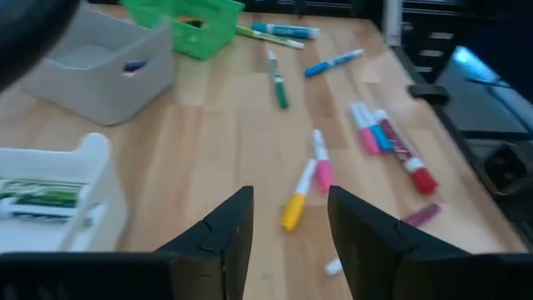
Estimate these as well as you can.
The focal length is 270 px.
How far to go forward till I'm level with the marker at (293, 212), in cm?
11.8 centimeters
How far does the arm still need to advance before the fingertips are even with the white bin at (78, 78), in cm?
16.5 centimeters
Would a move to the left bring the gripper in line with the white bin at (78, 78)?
Yes
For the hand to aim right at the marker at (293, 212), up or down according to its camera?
Down
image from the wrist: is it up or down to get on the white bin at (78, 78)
Up
